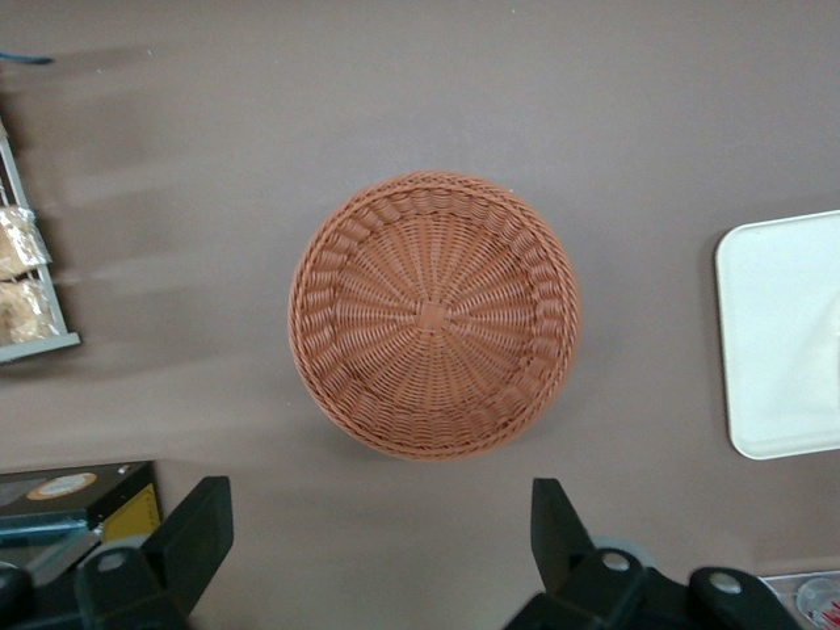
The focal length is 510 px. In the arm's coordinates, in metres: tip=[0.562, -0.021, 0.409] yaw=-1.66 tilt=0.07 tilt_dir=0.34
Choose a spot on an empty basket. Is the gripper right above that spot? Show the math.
Empty basket: pixel (433, 316)
Where the gripper would land: (421, 333)
Error right in the image ≈ 0.013 m
Error up in the image ≈ 0.018 m
Image right, in the arm's axes = (cos(yaw), sin(yaw)) = (cos(-1.66), sin(-1.66)) = (-0.089, -0.996)
Image up, in the arm's axes = (-sin(yaw), cos(yaw)) = (0.996, -0.089)
Move = error right × image right + error up × image up = 0.013 × (-0.089, -0.996) + 0.018 × (0.996, -0.089) = (0.017, -0.015) m
Target = tip + move = (0.562, -0.021) + (0.017, -0.015) = (0.579, -0.036) m
Distance to move = √(0.017² + (-0.015)²) = 0.023 m
Lined up (within 0.02 m)? 0.023 ≥ 0.02, so no
